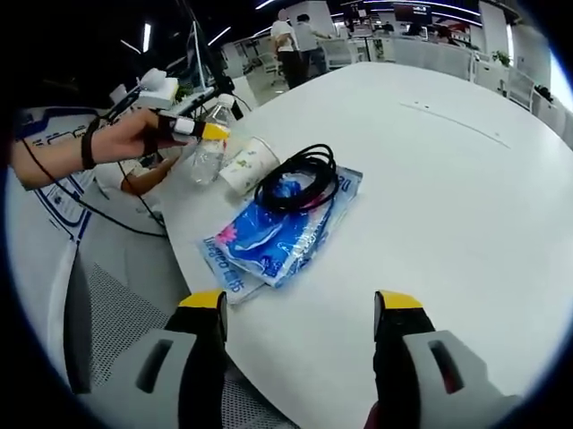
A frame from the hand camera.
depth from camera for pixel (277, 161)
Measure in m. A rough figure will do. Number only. 0.28
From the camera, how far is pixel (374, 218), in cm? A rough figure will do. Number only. 20
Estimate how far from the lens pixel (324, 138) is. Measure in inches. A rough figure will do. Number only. 13
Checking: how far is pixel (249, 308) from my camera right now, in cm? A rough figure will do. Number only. 18
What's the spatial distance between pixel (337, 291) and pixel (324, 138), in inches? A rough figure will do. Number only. 11
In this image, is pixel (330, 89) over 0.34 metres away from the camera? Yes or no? Yes
